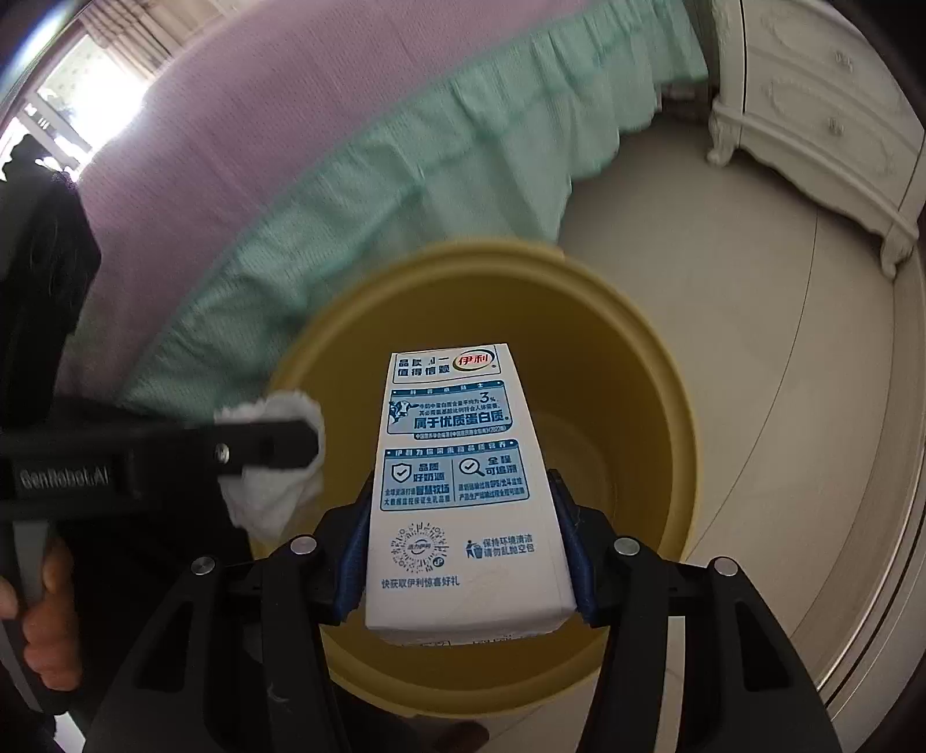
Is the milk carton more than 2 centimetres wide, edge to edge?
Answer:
yes
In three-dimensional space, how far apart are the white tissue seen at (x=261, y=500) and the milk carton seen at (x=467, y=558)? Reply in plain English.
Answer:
Best guess: 7.0 centimetres.
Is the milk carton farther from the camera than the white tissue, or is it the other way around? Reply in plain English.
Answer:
The white tissue, it's more distant.
